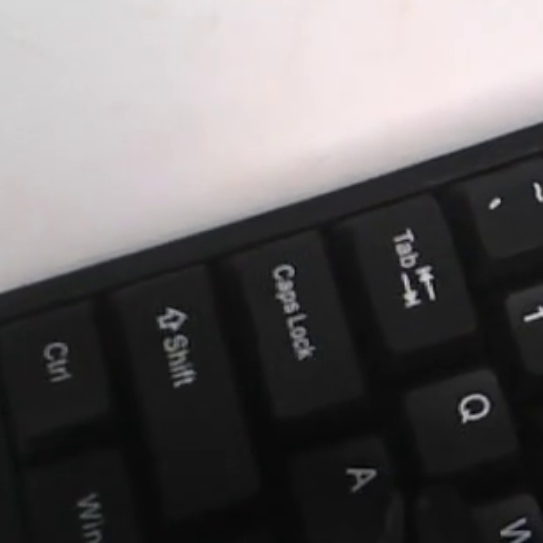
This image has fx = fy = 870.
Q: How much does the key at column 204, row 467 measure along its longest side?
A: close to 3.7 cm
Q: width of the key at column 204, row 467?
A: I'd estimate 1.5 cm.
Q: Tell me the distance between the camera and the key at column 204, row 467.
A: The key at column 204, row 467 sits about 13.0 cm away.
